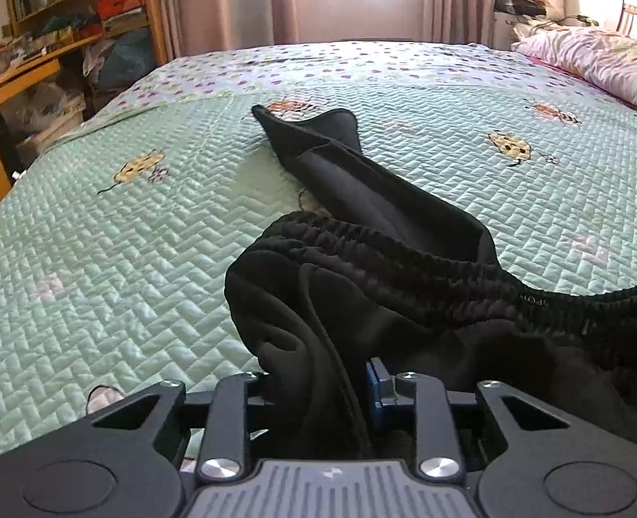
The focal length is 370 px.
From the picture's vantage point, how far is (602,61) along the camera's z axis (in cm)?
91.0

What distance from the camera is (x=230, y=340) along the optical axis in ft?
0.900

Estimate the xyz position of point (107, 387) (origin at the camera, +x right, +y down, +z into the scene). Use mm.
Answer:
(-164, 97, 242)

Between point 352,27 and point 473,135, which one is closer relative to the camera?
point 473,135

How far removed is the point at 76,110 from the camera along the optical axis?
165.2cm

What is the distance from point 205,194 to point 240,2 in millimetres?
2025

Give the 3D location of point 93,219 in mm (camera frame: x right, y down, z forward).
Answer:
(-295, -52, 423)

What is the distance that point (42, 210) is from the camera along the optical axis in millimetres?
459

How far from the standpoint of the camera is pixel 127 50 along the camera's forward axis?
1.690 metres

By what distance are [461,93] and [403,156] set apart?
409 millimetres

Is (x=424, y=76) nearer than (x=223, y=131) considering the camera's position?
No

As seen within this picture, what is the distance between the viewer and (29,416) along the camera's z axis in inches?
8.52

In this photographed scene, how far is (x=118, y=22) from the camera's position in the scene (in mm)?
1571

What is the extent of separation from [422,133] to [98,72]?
6.653 feet

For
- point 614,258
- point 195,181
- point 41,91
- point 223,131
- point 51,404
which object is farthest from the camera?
point 41,91

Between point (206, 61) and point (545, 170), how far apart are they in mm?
1222

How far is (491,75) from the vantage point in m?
0.930

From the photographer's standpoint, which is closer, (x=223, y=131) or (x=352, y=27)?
(x=223, y=131)

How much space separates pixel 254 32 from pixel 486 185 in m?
2.076

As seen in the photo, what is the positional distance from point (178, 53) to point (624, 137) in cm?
218.9

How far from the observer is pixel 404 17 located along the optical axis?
201.8cm

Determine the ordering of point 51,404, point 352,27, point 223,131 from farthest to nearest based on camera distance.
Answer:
point 352,27 > point 223,131 > point 51,404

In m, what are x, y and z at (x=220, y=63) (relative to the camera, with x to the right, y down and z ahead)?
(-0.343, -0.676, 1.137)
